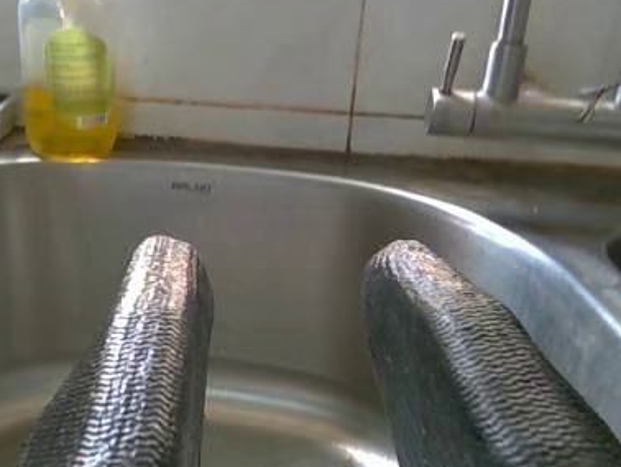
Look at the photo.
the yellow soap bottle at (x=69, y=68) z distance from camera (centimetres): 45.5
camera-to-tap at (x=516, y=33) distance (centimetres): 41.3
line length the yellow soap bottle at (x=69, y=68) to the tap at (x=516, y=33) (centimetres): 29.9
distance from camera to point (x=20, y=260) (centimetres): 48.3
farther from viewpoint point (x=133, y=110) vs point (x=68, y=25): point (x=133, y=110)
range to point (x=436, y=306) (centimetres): 8.1
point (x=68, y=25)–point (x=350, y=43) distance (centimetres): 21.6
